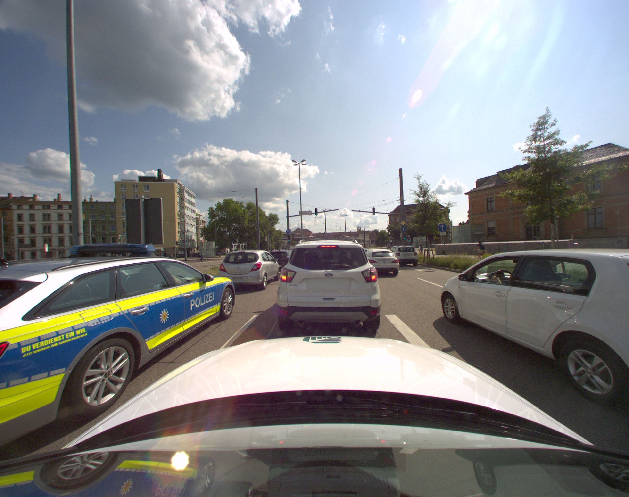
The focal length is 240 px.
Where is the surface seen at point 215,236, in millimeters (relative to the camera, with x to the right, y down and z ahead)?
(-33014, -3329, 75377)

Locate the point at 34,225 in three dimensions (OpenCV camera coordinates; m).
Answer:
(-77.33, -5.71, 63.88)

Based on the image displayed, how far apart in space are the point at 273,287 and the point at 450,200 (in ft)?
55.1

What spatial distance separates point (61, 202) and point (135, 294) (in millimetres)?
93286

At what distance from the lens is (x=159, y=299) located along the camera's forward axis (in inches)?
118

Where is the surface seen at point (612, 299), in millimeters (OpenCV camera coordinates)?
(2717, 483, 2180)

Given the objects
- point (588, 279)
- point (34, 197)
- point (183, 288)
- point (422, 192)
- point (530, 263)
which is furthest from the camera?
point (34, 197)

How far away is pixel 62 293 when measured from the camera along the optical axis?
2108mm

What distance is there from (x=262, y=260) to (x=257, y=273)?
0.68m

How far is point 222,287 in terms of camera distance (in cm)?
486

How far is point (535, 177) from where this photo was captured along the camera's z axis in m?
8.85

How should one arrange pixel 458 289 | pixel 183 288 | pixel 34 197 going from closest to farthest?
pixel 183 288
pixel 458 289
pixel 34 197

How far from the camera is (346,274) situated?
3715 millimetres

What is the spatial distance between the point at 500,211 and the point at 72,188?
5122 centimetres

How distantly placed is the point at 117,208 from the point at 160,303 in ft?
284

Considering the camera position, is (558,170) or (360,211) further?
(360,211)

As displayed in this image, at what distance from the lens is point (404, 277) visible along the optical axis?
466 inches

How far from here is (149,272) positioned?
340cm

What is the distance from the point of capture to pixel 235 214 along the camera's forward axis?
76.5 meters

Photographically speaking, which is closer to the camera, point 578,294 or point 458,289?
point 578,294

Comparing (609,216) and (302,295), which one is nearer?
(302,295)

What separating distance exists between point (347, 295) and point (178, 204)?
279 ft

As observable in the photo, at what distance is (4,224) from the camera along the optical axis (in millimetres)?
62497
